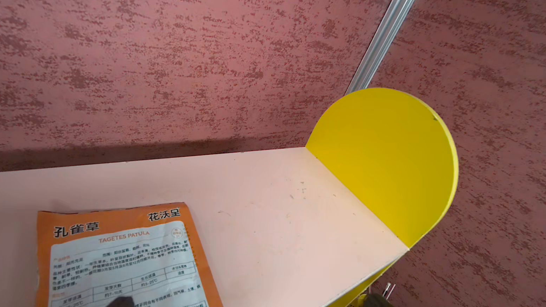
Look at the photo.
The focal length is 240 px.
Where does the orange seed bag at (x=131, y=283) sit laterally compared with the fingertips? Use cm. Answer in JSON. Count right as positive. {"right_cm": -7.9}
Along the gripper's forward direction, how far do the fingertips have left to the orange seed bag at (x=131, y=283)? Use cm. Answer in JSON. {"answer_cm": 5.1}
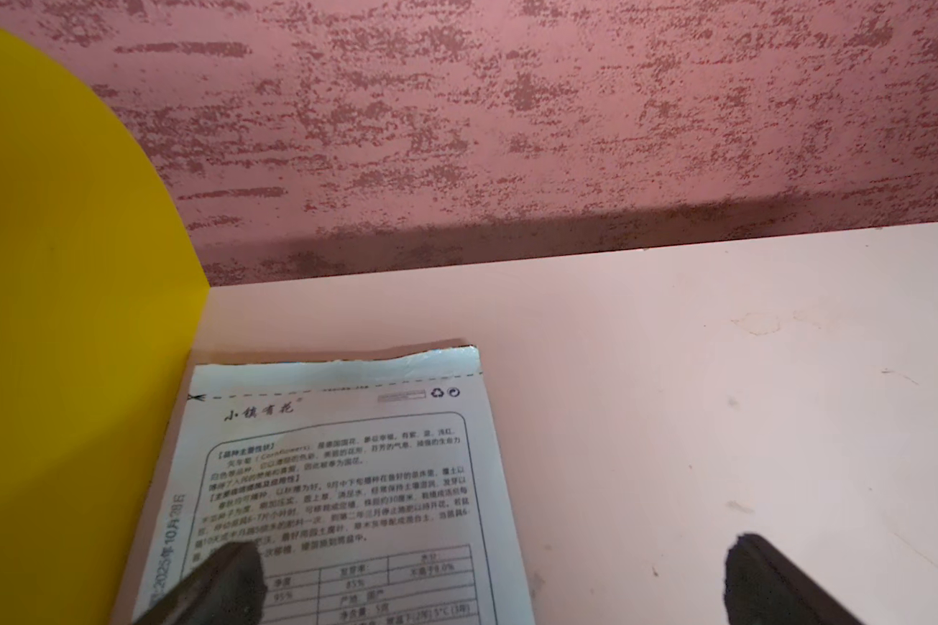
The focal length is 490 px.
Where does the white seed bag at (x=343, y=495) sit laterally compared with the fingertips? Use cm. Answer in JSON. Positive means right. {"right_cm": -4.5}
Along the gripper's forward direction, how far do the fingertips have left to the white seed bag at (x=343, y=495)? Use cm. Answer in JSON. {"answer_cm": 4.3}
